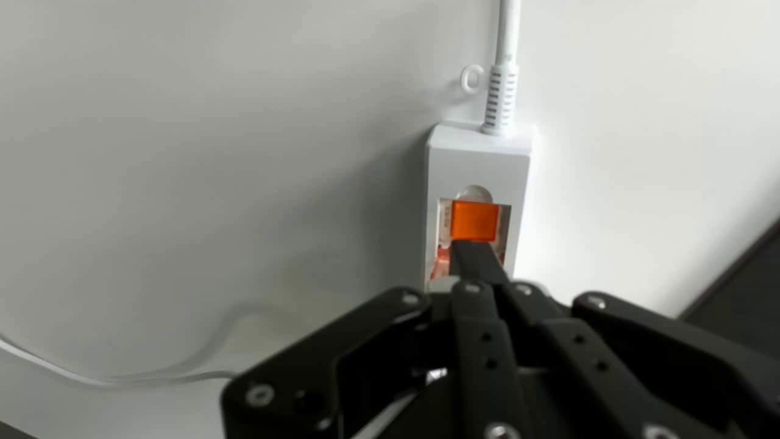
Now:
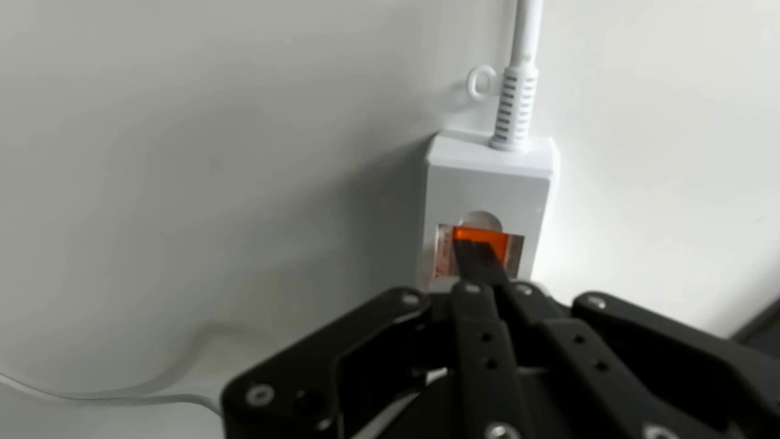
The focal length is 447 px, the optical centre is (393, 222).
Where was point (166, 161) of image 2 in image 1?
[202, 157]
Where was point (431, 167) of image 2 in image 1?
[432, 149]
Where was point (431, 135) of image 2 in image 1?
[432, 126]
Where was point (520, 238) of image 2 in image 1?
[508, 207]
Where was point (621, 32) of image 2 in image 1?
[587, 33]
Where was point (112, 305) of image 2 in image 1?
[151, 291]
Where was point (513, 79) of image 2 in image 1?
[498, 75]
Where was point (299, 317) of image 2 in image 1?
[320, 294]
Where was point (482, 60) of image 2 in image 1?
[474, 58]
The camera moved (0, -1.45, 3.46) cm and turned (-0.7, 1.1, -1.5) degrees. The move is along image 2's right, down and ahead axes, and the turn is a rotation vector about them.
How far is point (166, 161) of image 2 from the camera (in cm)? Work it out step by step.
In image 1: (202, 157)
Lens distortion: small
Without the rotation = (202, 157) rotated by (0.7, -1.1, 1.5) degrees = (193, 146)
Shift in x = 193 − 166 = 27 px
Pixels from centre = 193 − 393 = -200 px
Depth = (focal length × move right − pixels from centre × move ahead) / shift = (447 × 0 − (-200) × 3.46) / 27 = (0 − (-692)) / 27 = 692 / 27 = 25.6 cm
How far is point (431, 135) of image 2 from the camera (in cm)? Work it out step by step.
In image 1: (432, 126)
Lens distortion: small
Without the rotation = (432, 126) rotated by (0.7, -1.1, 1.5) degrees = (426, 121)
Shift in y = 121 − 135 = -14 px
Pixels from centre = 121 − 222 = -101 px
Depth = (focal length × move down − pixels from centre × move ahead) / shift = (447 × (-1.45) − (-101) × 3.46) / (-14) = (-648.15 − (-349.46)) / (-14) = -298.69 / (-14) = 21.3 cm
